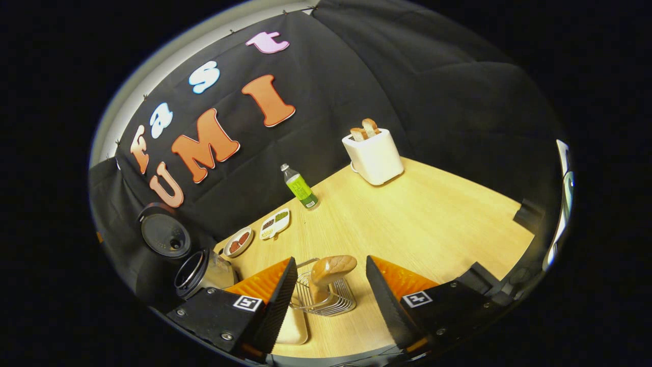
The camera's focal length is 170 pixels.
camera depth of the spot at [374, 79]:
0.665 meters
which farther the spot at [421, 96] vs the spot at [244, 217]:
The spot at [244, 217]
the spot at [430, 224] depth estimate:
0.266 meters
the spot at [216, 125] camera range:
0.620 meters
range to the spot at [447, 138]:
0.589 meters
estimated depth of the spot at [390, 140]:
0.418 meters
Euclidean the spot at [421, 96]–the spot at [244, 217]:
1.179 meters
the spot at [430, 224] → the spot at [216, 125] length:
0.937 meters
